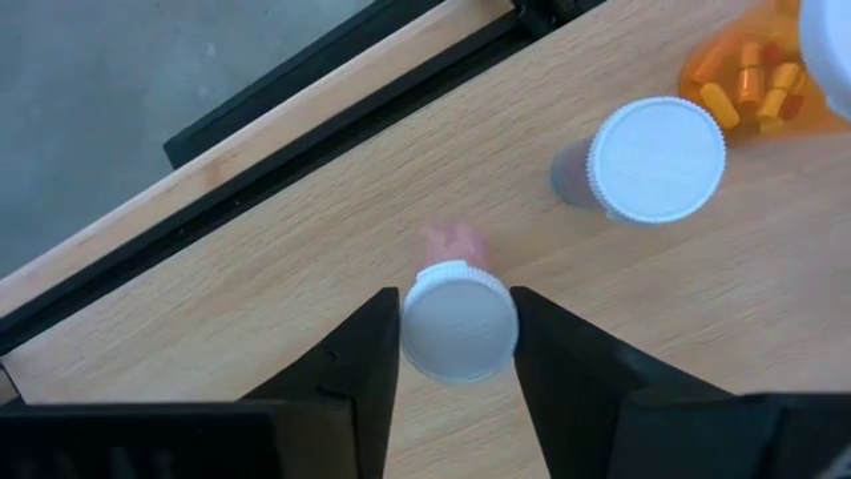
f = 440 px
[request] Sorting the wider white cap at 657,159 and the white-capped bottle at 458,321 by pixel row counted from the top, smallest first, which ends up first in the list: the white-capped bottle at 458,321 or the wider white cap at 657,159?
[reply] the wider white cap
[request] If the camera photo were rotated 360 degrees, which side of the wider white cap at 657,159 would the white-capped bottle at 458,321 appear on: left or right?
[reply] left
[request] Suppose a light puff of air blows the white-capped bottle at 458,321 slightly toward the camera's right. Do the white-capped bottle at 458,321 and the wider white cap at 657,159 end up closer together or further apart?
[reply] closer together
